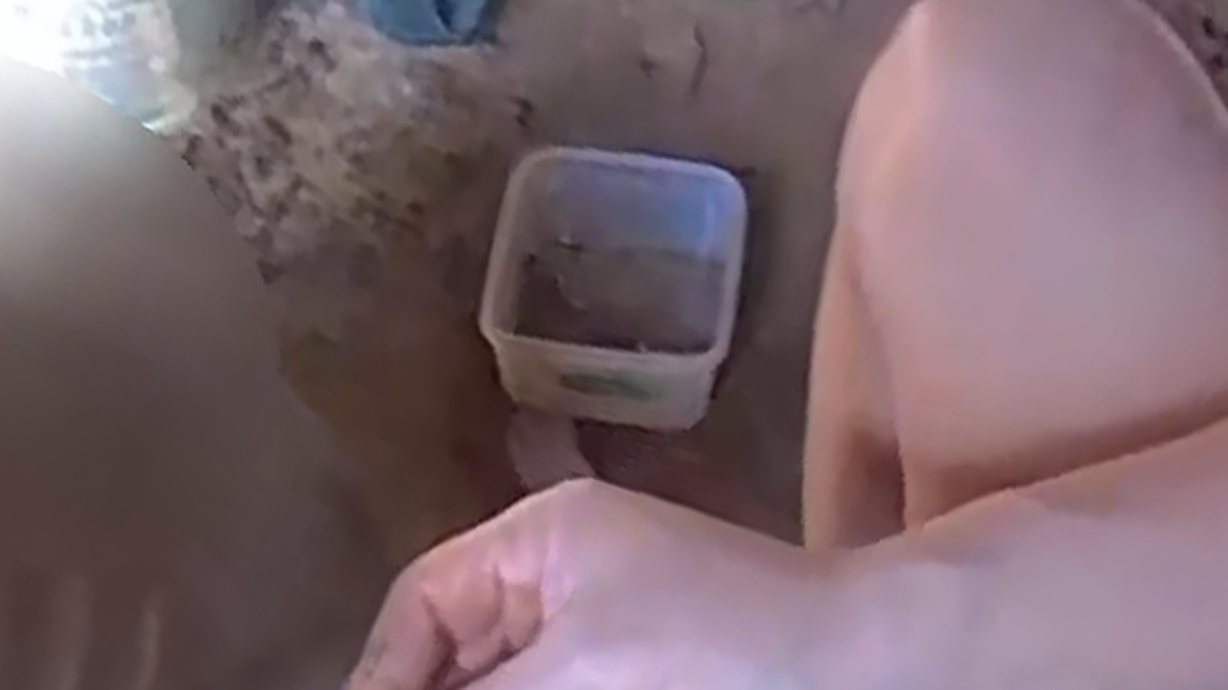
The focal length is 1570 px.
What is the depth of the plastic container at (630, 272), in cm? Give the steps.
Edge pixels: (612, 152), (614, 426)
True size ~ 15.4 cm
Size in the image = sqrt((614 - 612)**2 + (426 - 152)**2) = 274 px
Distance = focal length * true size / size in the image = 1570 * 15.4 / 274 = 88.2 cm
